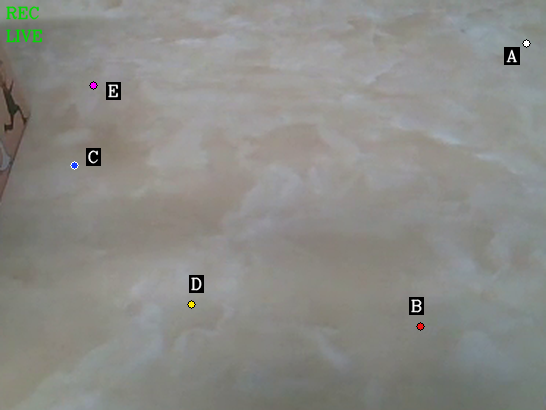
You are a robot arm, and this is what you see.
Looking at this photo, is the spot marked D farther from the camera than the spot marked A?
No.

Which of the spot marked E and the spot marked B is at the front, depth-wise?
spot marked B

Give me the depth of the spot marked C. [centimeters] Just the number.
26

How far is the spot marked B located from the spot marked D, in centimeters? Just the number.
8

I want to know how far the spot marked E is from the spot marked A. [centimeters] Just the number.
24

